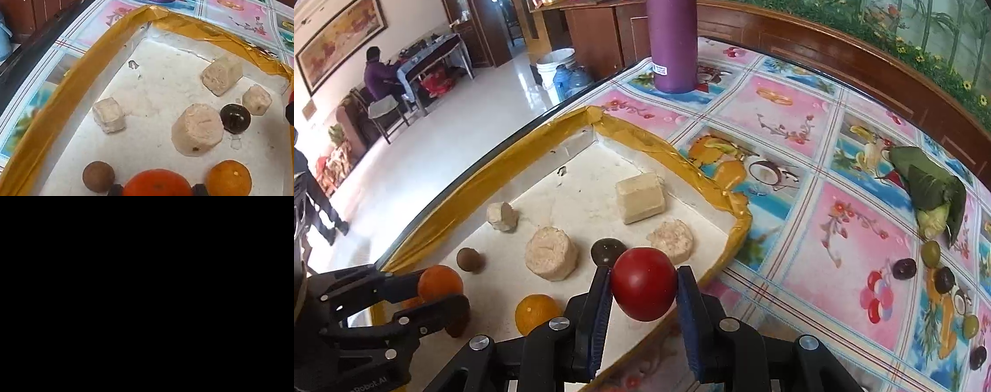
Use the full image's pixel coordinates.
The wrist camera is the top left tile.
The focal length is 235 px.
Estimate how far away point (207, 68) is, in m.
0.22
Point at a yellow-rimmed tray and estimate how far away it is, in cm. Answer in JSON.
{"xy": [68, 80], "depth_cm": 14.6}
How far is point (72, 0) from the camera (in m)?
1.20
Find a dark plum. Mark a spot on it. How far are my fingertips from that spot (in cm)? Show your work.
Where the fingertips would meet: at (155, 191), depth: about 13.1 cm
Dark plum: at (235, 118), depth: about 19.2 cm
Ahead = object depth - fingertip depth = 19.2 - 13.1 = 6.1 cm
Right of the fingertips: about 6.7 cm
Down from the fingertips: about -4.5 cm
Straight-line distance = sqrt(ahead^2 + right^2 + down^2) = sqrt(6.1^2 + 6.7^2 + (-4.5)^2) = 10.1 cm
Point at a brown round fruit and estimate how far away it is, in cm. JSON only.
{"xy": [99, 176], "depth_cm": 14.1}
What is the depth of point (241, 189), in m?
0.15
